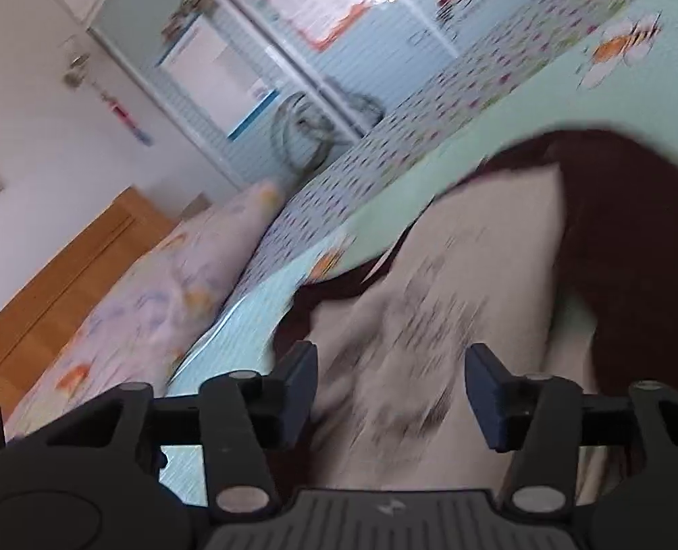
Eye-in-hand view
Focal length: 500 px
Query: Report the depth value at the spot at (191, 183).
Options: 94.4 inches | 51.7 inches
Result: 94.4 inches
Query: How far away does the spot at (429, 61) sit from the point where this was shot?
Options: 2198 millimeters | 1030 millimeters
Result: 2198 millimeters
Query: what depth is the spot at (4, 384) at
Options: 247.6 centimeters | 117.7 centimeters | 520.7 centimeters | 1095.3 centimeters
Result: 117.7 centimeters
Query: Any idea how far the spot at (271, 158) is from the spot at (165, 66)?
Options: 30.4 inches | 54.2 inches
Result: 30.4 inches
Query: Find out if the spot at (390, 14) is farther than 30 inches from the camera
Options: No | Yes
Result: Yes
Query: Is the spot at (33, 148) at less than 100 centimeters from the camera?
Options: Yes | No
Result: No
